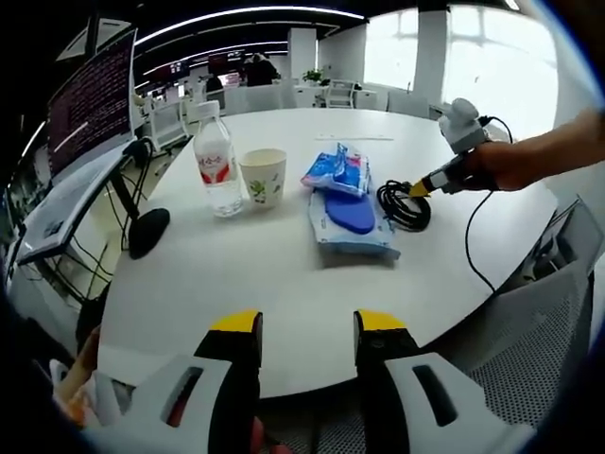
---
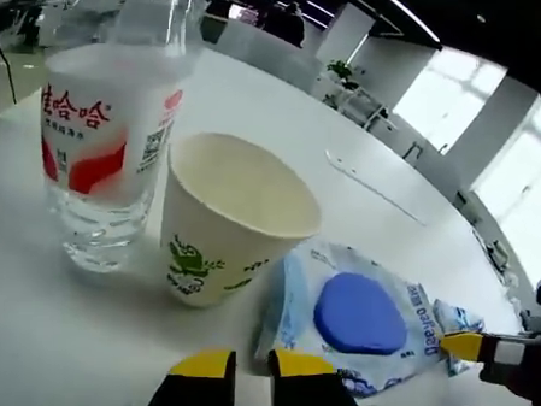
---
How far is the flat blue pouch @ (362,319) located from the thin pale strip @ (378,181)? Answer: 408 millimetres
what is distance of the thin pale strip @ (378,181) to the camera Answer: 495 millimetres
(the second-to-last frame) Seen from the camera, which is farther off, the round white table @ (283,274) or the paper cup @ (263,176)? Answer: The paper cup
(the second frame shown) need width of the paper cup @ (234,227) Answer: 75 millimetres
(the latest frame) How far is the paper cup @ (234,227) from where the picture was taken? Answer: 88 millimetres
